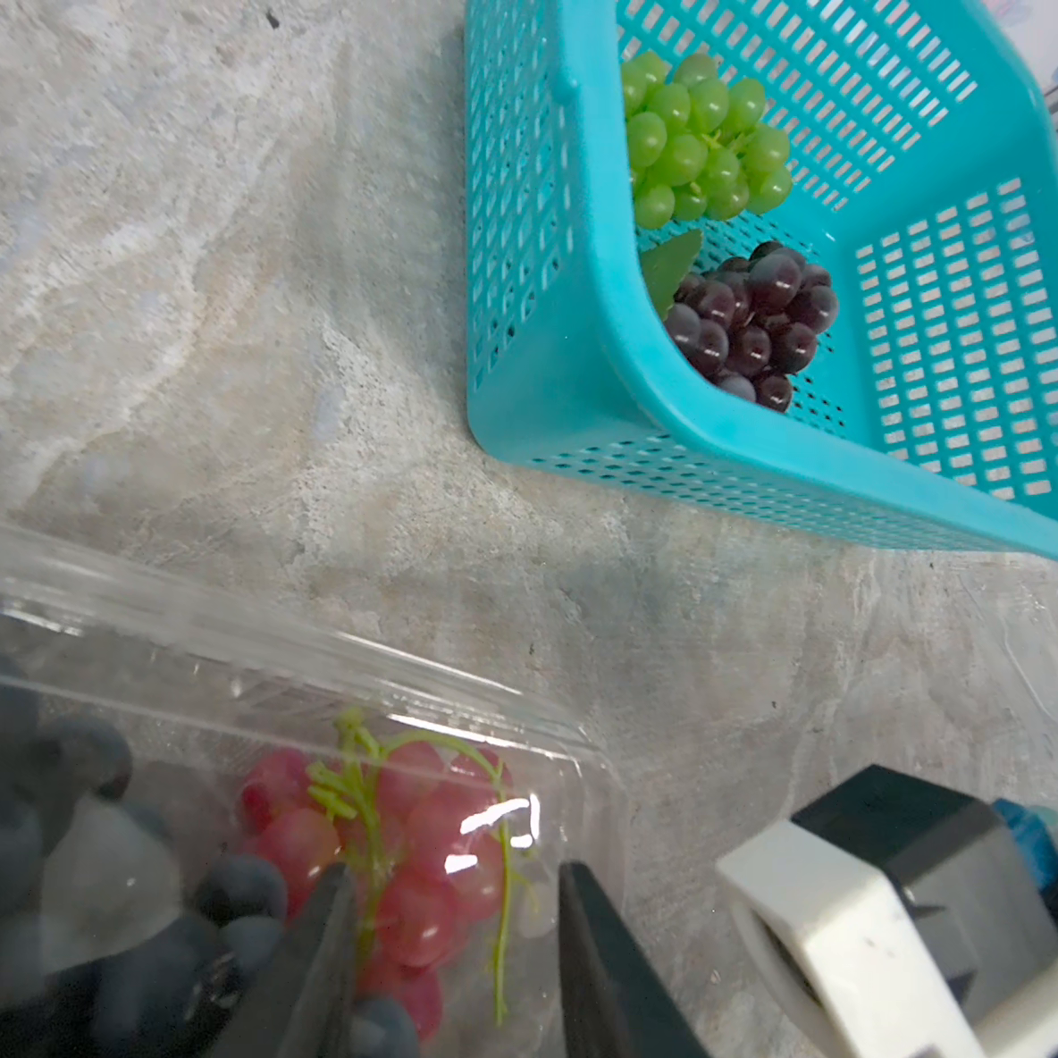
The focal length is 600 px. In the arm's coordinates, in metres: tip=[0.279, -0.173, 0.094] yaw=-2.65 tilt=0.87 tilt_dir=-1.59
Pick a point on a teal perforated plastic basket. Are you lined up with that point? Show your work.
Teal perforated plastic basket: at (951, 433)
Where the gripper would land if lowered straight down: (306, 816)
Offset right in the image ≈ 0.334 m
Offset up in the image ≈ 0.165 m
Image right, in the arm's axes = (cos(yaw), sin(yaw)) = (cos(-2.65), sin(-2.65)) = (-0.882, -0.472)
Image up, in the arm's axes = (-sin(yaw), cos(yaw)) = (0.472, -0.882)
Move = offset right × image right + offset up × image up = 0.334 × (-0.882, -0.472) + 0.165 × (0.472, -0.882) = (-0.217, -0.303) m
Goal = tip + move = (0.279, -0.173) + (-0.217, -0.303) = (0.062, -0.476) m
Length of the move = √((-0.217)² + (-0.303)²) = 0.373 m
Lined up (within 0.02 m)? 0.373 ≥ 0.02, so no
